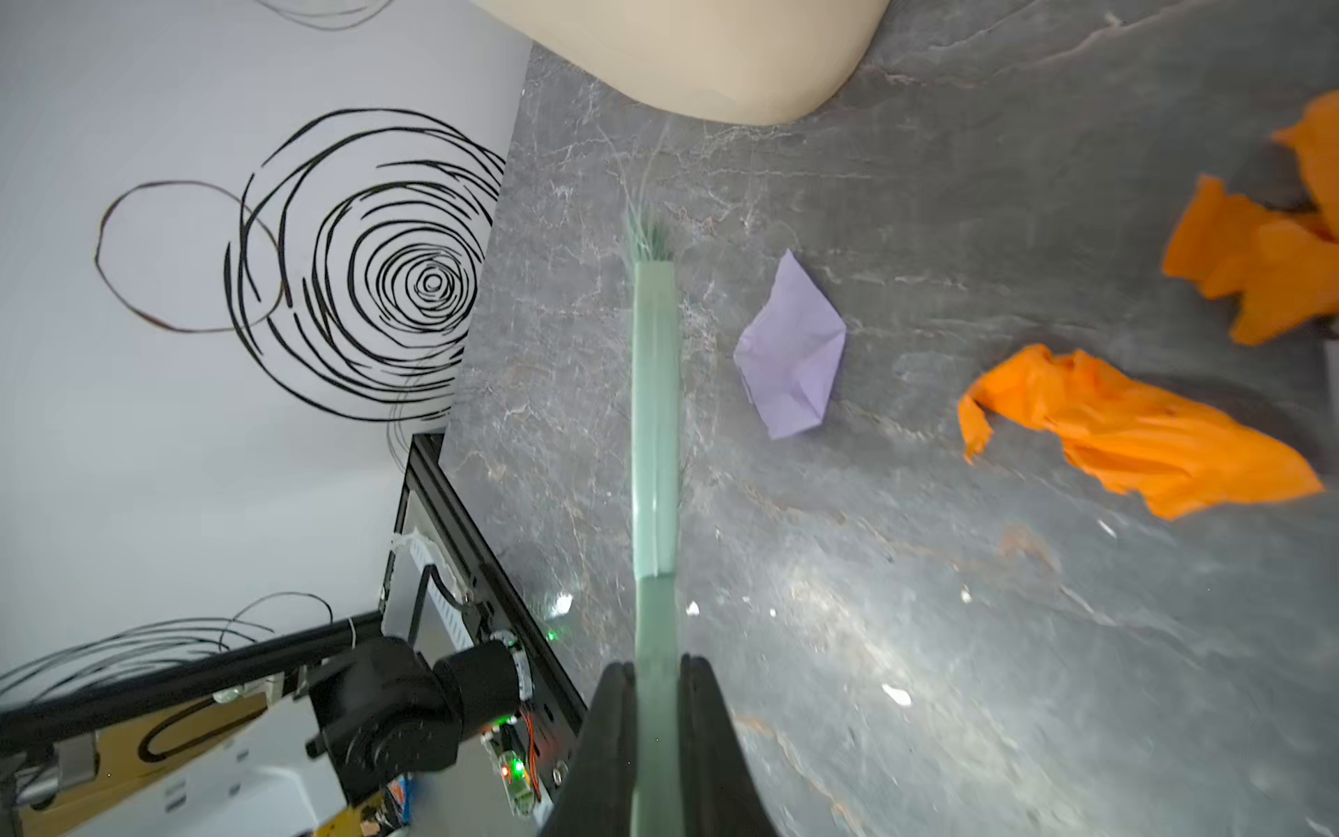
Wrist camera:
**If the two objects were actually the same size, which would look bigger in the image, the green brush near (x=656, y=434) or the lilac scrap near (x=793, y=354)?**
The green brush.

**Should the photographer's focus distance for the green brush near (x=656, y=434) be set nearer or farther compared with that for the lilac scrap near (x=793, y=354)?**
Nearer.

